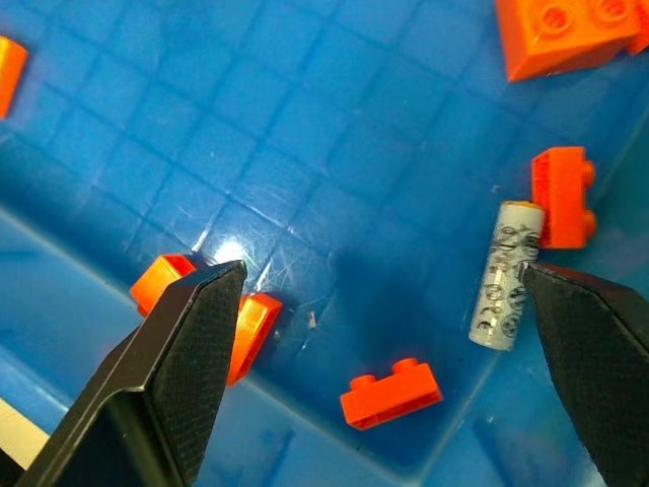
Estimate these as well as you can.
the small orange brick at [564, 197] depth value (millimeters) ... 123
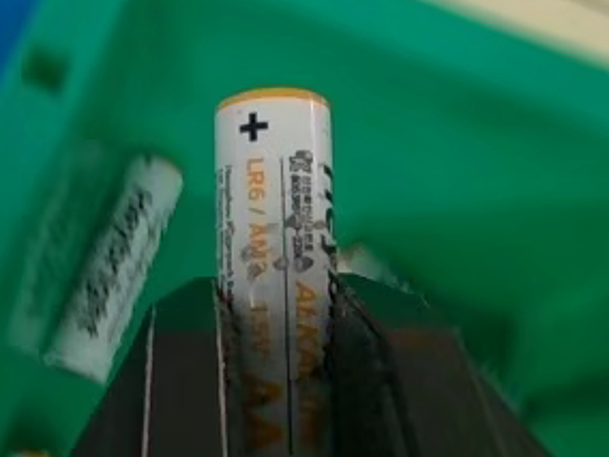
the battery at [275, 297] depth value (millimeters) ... 89
